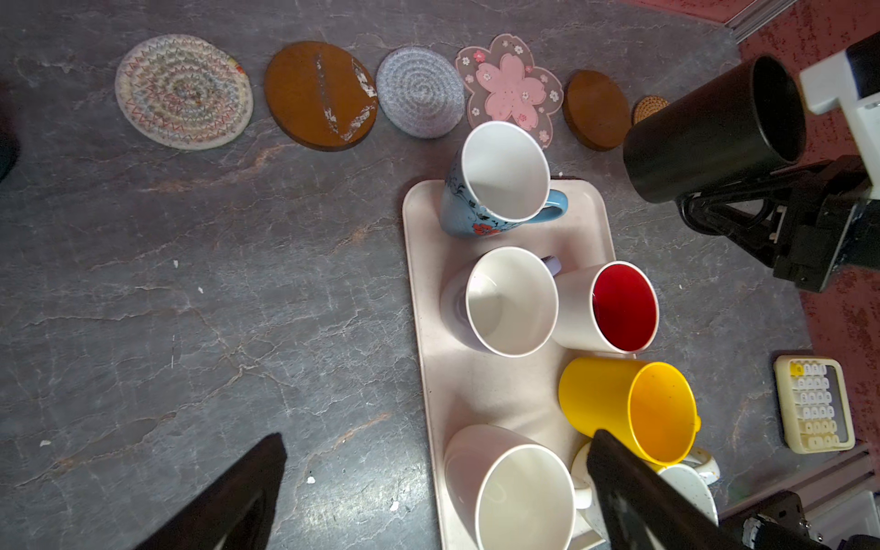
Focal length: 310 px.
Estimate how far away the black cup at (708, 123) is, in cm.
24.1
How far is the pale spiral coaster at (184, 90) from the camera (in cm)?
29.6
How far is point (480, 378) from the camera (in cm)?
32.7
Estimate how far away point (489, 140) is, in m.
0.270
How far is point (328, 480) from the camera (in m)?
0.274
